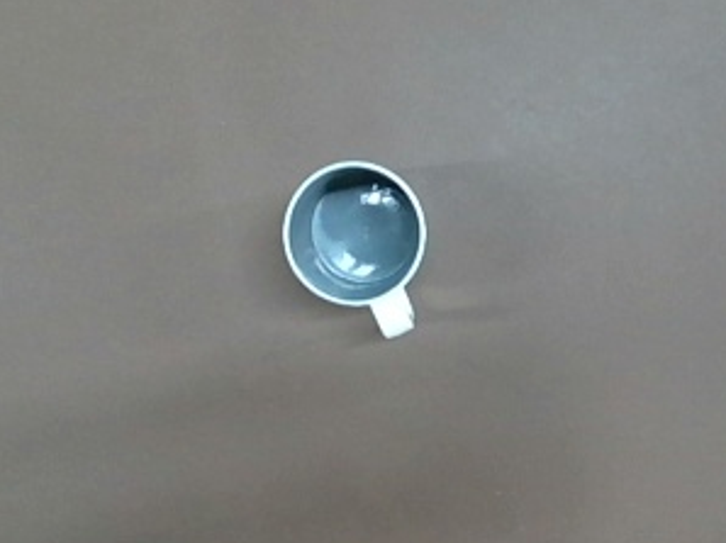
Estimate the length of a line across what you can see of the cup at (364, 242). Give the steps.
Real size ≈ 8.9 cm
Edges: (328, 301), (402, 181)
Apparent size = √((402 - 328)² + (301 - 181)²) = 141 px
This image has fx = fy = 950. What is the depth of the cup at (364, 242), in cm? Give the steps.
Distance from the camera = focal length · real size / apparent size = 950 · 8.9 / 141 = 60.0 cm
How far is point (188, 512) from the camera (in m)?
0.664
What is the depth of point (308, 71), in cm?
61.9
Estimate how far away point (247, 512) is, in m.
0.663
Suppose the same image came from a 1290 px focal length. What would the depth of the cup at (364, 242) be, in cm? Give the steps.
Distance from the camera = focal length · real size / apparent size = 1290 · 8.9 / 141 = 81.4 cm
